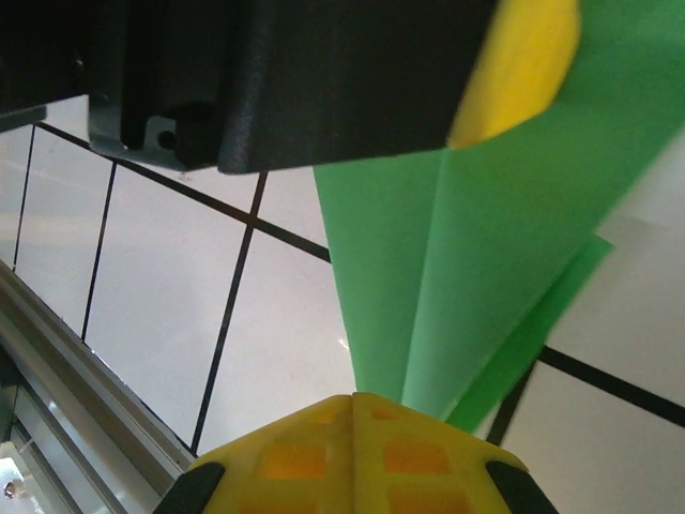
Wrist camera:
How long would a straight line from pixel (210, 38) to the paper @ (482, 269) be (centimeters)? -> Looks like 7.7 cm.
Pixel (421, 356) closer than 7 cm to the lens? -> No
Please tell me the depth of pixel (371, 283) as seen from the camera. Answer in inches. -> That's 4.9 in.
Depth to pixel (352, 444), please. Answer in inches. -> 2.7 in.
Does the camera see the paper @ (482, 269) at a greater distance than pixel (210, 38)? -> Yes
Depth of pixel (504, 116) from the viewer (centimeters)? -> Approximately 7.3 cm.
